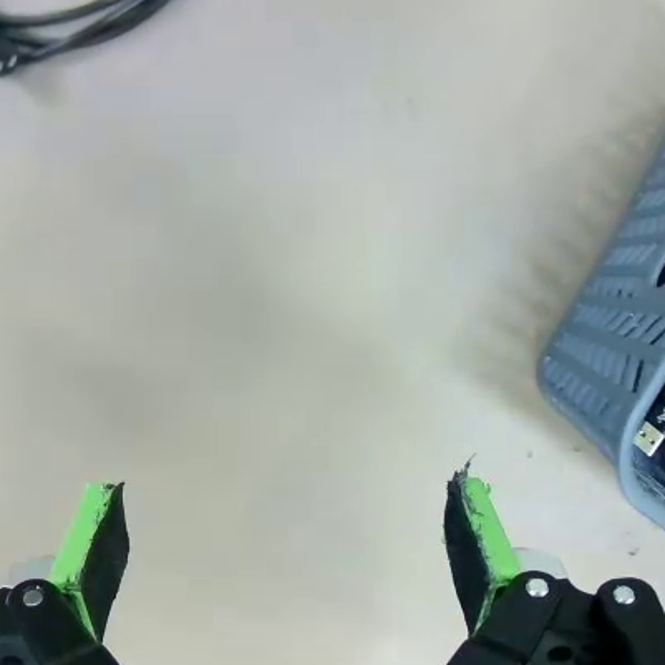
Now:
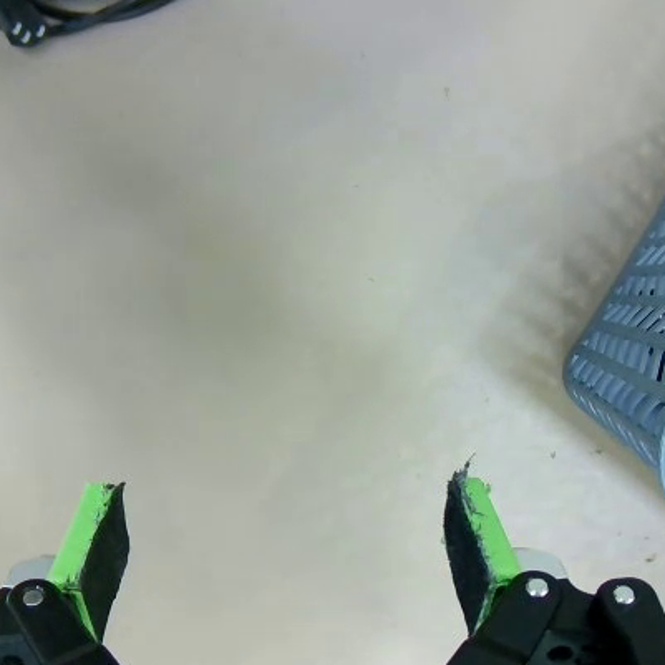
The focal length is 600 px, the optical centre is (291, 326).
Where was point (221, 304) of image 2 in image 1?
[199, 318]
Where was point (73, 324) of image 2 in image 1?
[59, 341]
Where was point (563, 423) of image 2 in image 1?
[538, 422]
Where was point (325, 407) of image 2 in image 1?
[304, 414]
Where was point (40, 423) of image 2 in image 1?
[31, 438]
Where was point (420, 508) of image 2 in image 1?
[400, 509]
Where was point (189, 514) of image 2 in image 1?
[178, 521]
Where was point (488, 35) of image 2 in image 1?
[452, 43]
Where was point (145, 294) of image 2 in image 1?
[125, 310]
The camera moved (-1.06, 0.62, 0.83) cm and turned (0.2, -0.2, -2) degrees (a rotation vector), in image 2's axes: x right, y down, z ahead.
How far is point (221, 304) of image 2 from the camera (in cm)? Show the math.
In image 1: (199, 318)
Lens distortion: small
Corrected for the turn = (199, 318) rotated by (-0.2, 0.2, 2) degrees = (201, 317)
Shift in x = 201 − 221 = -20 px
Pixels from centre = 201 − 291 = -90 px
Depth = (focal length × move right − pixels from centre × move ahead) ÷ shift = (600 × (-1.06) − (-90) × 0.83) ÷ (-20) = (-636 − (-74.7)) ÷ (-20) = -561.3 ÷ (-20) = 28.1 cm
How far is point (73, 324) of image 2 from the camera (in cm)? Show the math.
In image 1: (59, 341)
Lens distortion: too large to triangulate
Depth by eye ≈ 29.7 cm
